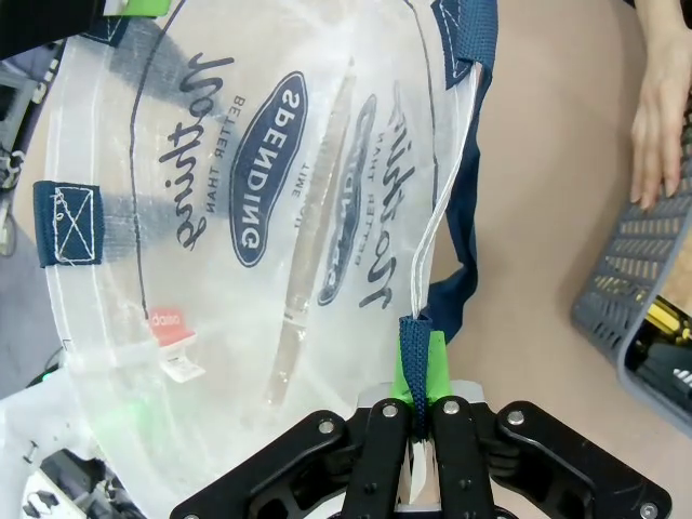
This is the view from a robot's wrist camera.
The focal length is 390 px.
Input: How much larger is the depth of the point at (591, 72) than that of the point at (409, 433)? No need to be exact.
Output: 0.20m
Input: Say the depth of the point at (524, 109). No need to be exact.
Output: 0.32m
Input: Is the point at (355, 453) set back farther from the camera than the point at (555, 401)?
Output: no
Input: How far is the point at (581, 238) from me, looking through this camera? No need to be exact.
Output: 0.31m
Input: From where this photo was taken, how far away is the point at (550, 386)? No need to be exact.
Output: 0.32m
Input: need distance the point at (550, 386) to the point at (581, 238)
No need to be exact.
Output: 0.14m
